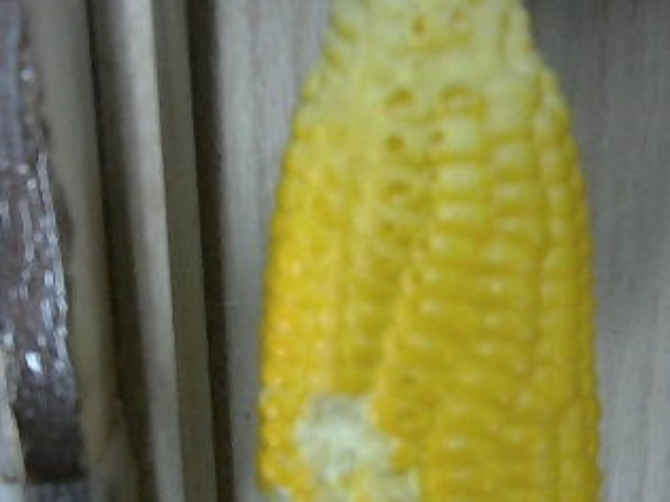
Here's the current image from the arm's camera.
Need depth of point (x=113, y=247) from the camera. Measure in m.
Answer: 0.146 m
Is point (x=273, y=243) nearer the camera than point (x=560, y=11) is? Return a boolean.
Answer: true
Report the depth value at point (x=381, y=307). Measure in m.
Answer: 0.118 m
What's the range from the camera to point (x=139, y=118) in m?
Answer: 0.146 m
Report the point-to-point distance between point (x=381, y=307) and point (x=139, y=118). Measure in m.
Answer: 0.051 m
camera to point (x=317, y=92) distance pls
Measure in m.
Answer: 0.122 m
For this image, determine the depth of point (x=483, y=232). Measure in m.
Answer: 0.115 m
